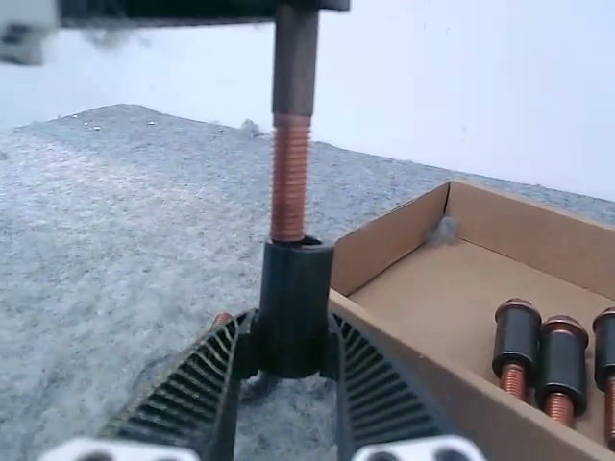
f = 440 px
Estimate the real-world distance between the spot at pixel (322,416) and the black cylindrical sleeve located at (293,293). In meters, please.
=> 0.105
I want to know how far the black cylindrical sleeve located at (293,293) is from the camera. In meters, please.
=> 0.112
Estimate the true distance between the spot at pixel (222,288) and the spot at pixel (575,166). In meters, please.
=> 0.334
please estimate depth for the spot at pixel (276,423)
In meters, please.
=> 0.191
distance from camera to the spot at pixel (401,396) (meters)?
=> 0.090
From where the camera is, is the spot at pixel (222,288) the more distant one compared to the spot at pixel (586,29)?
=> No.
I'd like the distance from the camera to the spot at pixel (516,255). In meters, please.
=> 0.291
